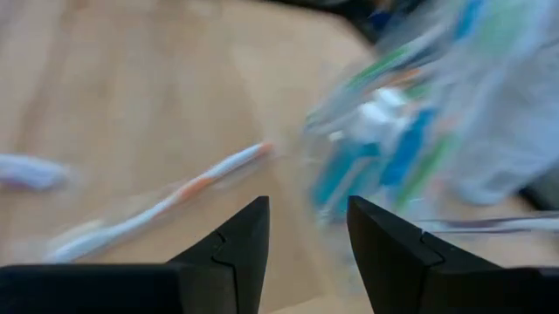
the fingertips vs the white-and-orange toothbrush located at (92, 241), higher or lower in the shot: Higher
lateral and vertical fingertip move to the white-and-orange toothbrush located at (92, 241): Left by 12.2 cm, down by 4.8 cm
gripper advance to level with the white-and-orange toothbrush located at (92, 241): 4.2 cm
